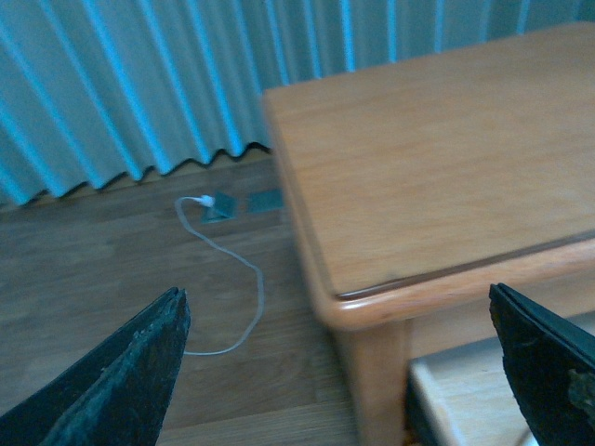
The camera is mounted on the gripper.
Tell me the distance between the camera and the point at column 378, row 242. Answer in a sentence.

In this image, the depth of the point at column 378, row 242 is roughly 24.9 centimeters.

how far away is the point at column 575, row 173 from the camera in this shot
Answer in a sentence.

From the lens, the point at column 575, row 173 is about 27.6 centimeters away.

If I'm looking through this camera, how far away is the point at column 102, row 319? Answer in a sentence.

From the lens, the point at column 102, row 319 is about 97.1 centimeters away.

Would you say the point at column 333, row 296 or the point at column 215, row 256 is farther from the camera? Answer in a sentence.

Seen from the camera, of the point at column 333, row 296 and the point at column 215, row 256 the further one is the point at column 215, row 256.

